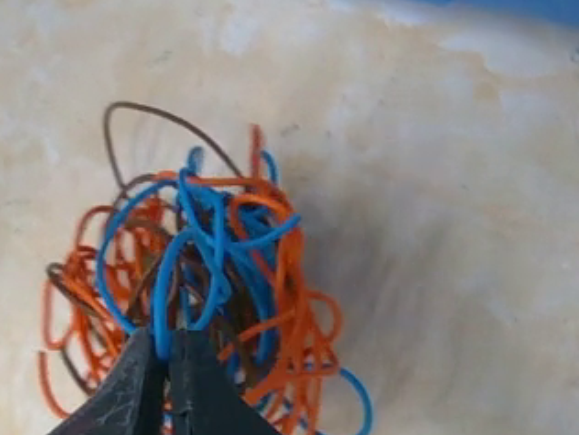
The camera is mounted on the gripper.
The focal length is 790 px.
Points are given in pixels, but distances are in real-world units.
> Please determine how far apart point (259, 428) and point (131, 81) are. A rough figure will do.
About 21 cm.
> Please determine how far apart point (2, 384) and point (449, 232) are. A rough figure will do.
About 18 cm.
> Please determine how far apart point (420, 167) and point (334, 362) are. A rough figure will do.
About 6 cm.
